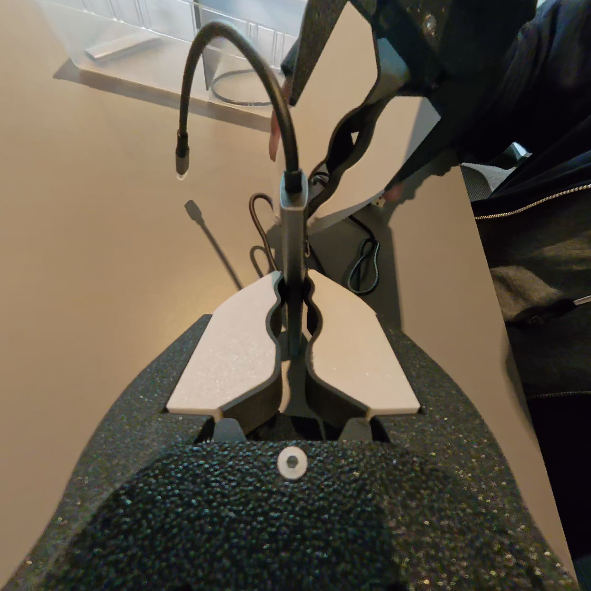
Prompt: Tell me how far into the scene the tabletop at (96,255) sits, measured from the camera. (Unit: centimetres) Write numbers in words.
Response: eighteen centimetres

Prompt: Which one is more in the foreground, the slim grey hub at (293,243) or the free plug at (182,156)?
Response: the slim grey hub

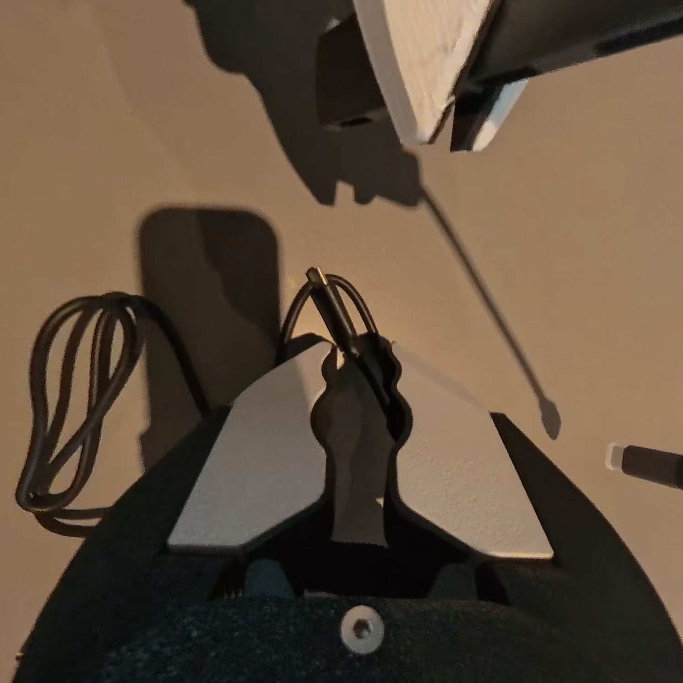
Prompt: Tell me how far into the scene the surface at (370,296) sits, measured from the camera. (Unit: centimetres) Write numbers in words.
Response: fifteen centimetres

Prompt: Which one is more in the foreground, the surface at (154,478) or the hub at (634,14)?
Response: the hub at (634,14)

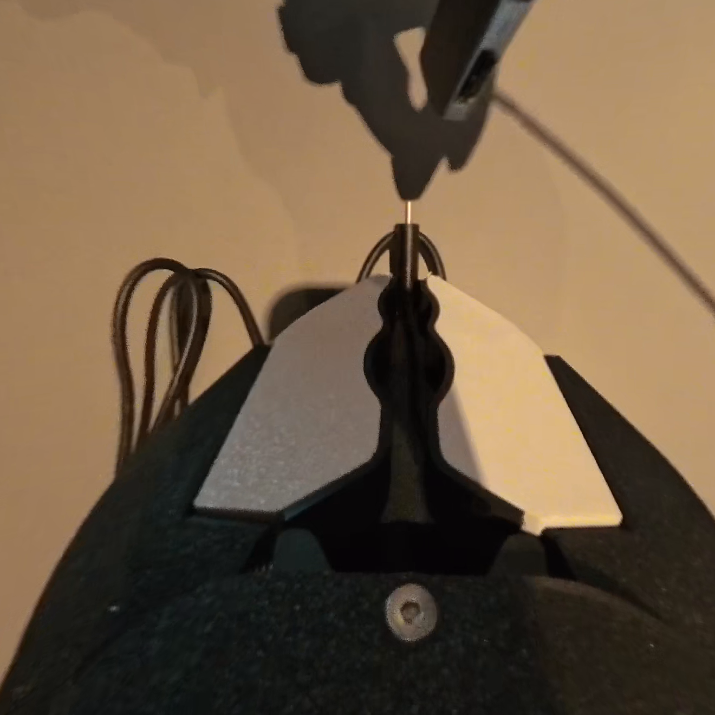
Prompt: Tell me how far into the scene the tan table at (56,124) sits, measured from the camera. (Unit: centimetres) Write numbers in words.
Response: seventeen centimetres

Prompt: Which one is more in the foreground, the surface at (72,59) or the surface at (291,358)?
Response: the surface at (291,358)

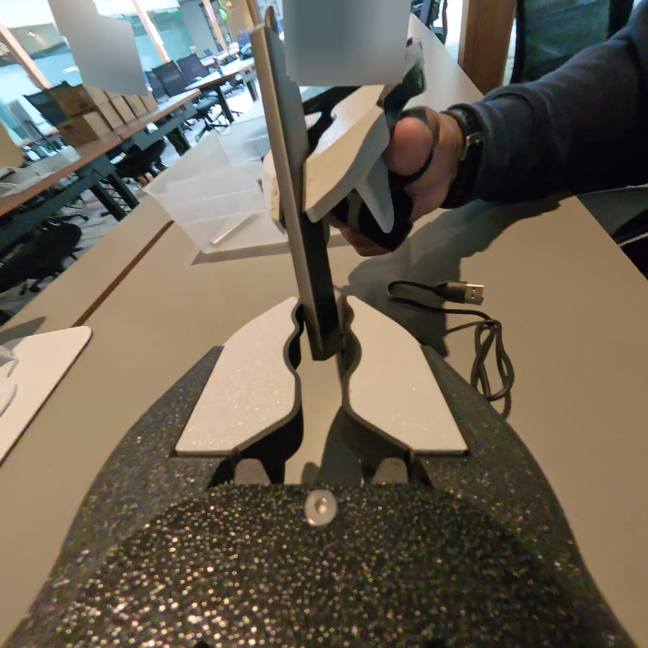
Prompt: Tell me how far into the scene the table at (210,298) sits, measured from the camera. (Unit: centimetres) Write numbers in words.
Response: thirty-three centimetres

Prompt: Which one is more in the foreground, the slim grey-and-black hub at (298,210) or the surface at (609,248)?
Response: the slim grey-and-black hub at (298,210)

